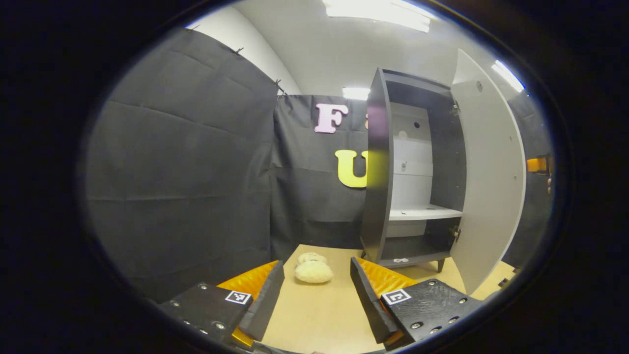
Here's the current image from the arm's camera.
**Question:** Based on this photo, what's the distance between the point at x=430, y=131 and the point at x=302, y=101? (in mm) Digits only.
**Answer:** 1137

**Question:** hey which is further back, the point at x=423, y=242 or the point at x=429, y=172
**Answer:** point at x=429, y=172

**Question:** Report the point-to-point distance between the point at x=423, y=242 and the point at x=429, y=172. (in mm) Digits only.
**Answer:** 435

**Question:** Which of the point at x=247, y=197 and the point at x=430, y=131 is at the front, depth-wise?
**Answer:** point at x=430, y=131

